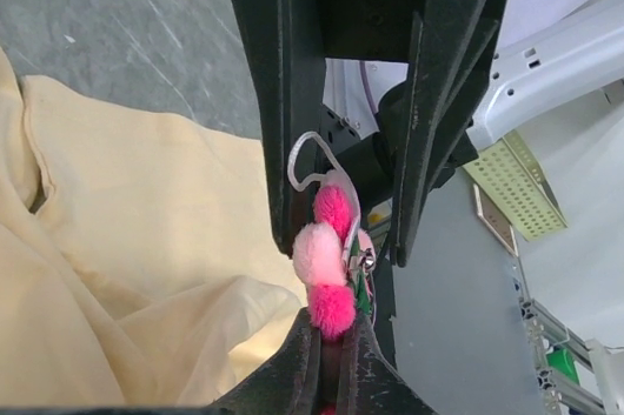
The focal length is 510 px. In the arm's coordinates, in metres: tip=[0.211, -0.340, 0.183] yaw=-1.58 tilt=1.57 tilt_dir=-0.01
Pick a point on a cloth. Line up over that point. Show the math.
Cloth: at (118, 300)
Going straight down, the gripper lands at: (203, 388)
Error right in the image ≈ -0.009 m
Error up in the image ≈ 0.077 m
Image right, in the arm's axes = (cos(yaw), sin(yaw)) = (cos(-1.58), sin(-1.58)) = (-0.009, -1.000)
Image up, in the arm's axes = (-sin(yaw), cos(yaw)) = (1.000, -0.009)
Move = error right × image right + error up × image up = -0.009 × (-0.009, -1.000) + 0.077 × (1.000, -0.009) = (0.077, 0.008) m
Target = tip + move = (0.211, -0.340) + (0.077, 0.008) = (0.288, -0.332) m
Length of the move = √(0.077² + 0.008²) = 0.077 m
Lined up to begin with (within 0.02 m)? 0.077 ≥ 0.02, so no
